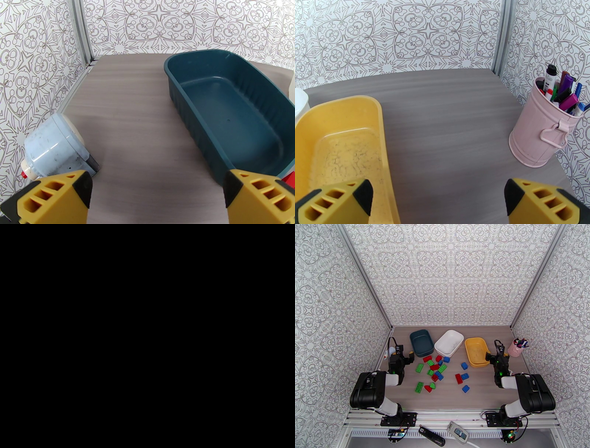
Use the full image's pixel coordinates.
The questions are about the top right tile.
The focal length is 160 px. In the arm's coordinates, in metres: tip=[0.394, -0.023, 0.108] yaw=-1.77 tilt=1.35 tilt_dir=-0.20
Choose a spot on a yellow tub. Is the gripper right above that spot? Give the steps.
Yellow tub: at (343, 155)
Spot straight below the gripper: (442, 217)
Offset right in the picture ≈ -0.158 m
Offset up in the picture ≈ 0.076 m
Picture right, in the arm's axes = (cos(yaw), sin(yaw)) = (cos(-1.77), sin(-1.77)) = (-0.198, -0.980)
Picture up, in the arm's axes = (-sin(yaw), cos(yaw)) = (0.980, -0.198)
Move = offset right · picture right + offset up · picture up = -0.158 · (-0.198, -0.980) + 0.076 · (0.980, -0.198) = (0.106, 0.140) m
New position = tip + move = (0.394, -0.023) + (0.106, 0.140) = (0.500, 0.117) m
Length of the move = √(0.106² + 0.140²) = 0.176 m
Lined up (within 0.02 m)? 0.176 ≥ 0.02, so no
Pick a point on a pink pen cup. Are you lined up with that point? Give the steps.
Pink pen cup: at (538, 136)
Spot straight below the gripper: (442, 217)
Offset right in the picture ≈ 0.131 m
Offset up in the picture ≈ 0.079 m
Picture right, in the arm's axes = (cos(yaw), sin(yaw)) = (cos(-1.77), sin(-1.77)) = (-0.198, -0.980)
Picture up, in the arm's axes = (-sin(yaw), cos(yaw)) = (0.980, -0.198)
Move = offset right · picture right + offset up · picture up = 0.131 · (-0.198, -0.980) + 0.079 · (0.980, -0.198) = (0.051, -0.144) m
New position = tip + move = (0.394, -0.023) + (0.051, -0.144) = (0.445, -0.167) m
Length of the move = √(0.051² + (-0.144)²) = 0.153 m
Lined up (within 0.02 m)? 0.153 ≥ 0.02, so no
